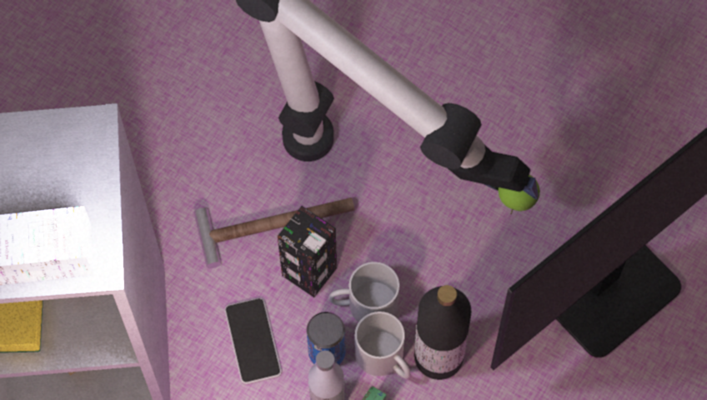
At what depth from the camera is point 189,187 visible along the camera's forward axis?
3.124 metres

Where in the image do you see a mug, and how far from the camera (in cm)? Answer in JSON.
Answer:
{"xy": [370, 291], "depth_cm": 303.5}

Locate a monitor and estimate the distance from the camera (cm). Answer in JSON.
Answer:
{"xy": [605, 266], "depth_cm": 281.9}

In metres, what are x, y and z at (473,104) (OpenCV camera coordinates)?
(0.226, -0.180, 3.191)

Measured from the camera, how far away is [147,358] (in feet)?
8.592

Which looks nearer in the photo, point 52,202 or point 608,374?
point 52,202

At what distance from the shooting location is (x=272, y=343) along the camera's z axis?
9.815 feet

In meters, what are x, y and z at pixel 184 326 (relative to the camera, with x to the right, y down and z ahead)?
(-0.301, 0.225, 3.014)

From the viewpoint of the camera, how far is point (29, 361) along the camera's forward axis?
103.78 inches

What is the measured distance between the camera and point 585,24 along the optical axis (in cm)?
326.1

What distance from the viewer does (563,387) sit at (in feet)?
9.728

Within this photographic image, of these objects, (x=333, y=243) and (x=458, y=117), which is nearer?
(x=458, y=117)

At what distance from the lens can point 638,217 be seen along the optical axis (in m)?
2.705

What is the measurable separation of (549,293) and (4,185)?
2.849ft

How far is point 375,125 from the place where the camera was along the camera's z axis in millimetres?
3174

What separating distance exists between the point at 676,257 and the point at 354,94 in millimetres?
671

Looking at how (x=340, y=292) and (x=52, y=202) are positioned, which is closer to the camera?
(x=52, y=202)

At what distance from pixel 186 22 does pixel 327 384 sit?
847mm

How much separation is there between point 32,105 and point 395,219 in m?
0.723
